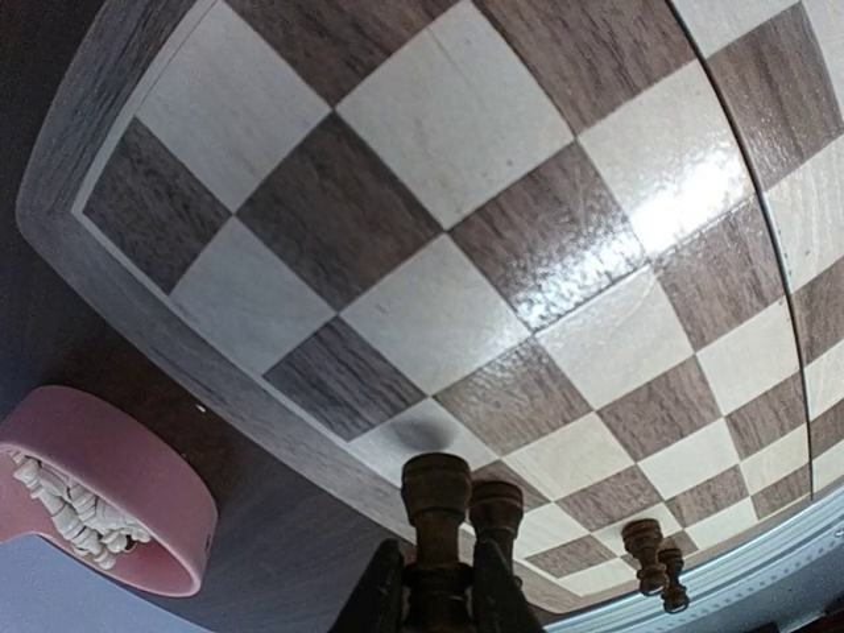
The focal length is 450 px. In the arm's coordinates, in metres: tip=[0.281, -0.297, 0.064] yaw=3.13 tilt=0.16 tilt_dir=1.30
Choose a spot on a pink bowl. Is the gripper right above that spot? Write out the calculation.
Pink bowl: pixel (66, 427)
Where the gripper would land: (438, 560)
Offset right in the image: about -0.150 m
Offset up in the image: about -0.010 m (measured parallel to the ground, though from here the point appears above the landing spot)
Image right, in the arm's axes = (cos(yaw), sin(yaw)) = (cos(3.13), sin(3.13)) = (-1.000, 0.012)
Image up, in the arm's axes = (-sin(yaw), cos(yaw)) = (-0.012, -1.000)
Move = offset right * image right + offset up * image up = -0.150 * (-1.000, 0.012) + (-0.010) * (-0.012, -1.000) = (0.150, 0.008) m
Target = tip + move = (0.281, -0.297) + (0.150, 0.008) = (0.431, -0.289) m
Length of the move = sqrt(0.150^2 + 0.008^2) = 0.150 m
Lined up (within 0.02 m)? 0.150 >= 0.02, so no
